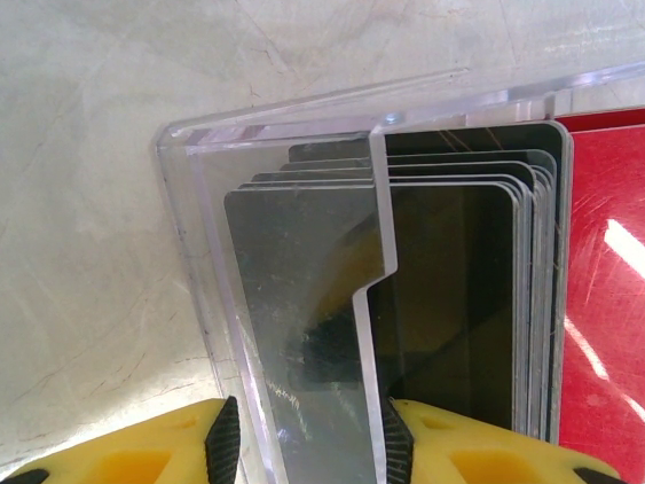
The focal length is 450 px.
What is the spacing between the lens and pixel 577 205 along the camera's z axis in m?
0.088

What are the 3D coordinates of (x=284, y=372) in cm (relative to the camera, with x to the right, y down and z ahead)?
(-0.9, 3.0, 10.3)

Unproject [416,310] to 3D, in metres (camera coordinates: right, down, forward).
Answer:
(0.016, 0.012, 0.079)

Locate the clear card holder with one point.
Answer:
[303, 309]

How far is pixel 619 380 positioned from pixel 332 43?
0.327 feet

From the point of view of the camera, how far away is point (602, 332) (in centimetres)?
9.5

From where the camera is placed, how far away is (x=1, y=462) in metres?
0.084

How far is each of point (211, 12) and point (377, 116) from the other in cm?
4.9

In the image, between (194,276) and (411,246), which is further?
(194,276)

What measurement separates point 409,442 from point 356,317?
2.4 centimetres

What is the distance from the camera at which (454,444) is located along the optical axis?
0.069 m

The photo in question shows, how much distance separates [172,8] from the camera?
0.284ft

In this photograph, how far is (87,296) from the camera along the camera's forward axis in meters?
0.087

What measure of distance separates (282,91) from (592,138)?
0.064 m

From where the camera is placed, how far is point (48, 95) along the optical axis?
77mm

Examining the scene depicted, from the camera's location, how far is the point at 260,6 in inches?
3.81

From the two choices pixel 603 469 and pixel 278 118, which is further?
pixel 278 118
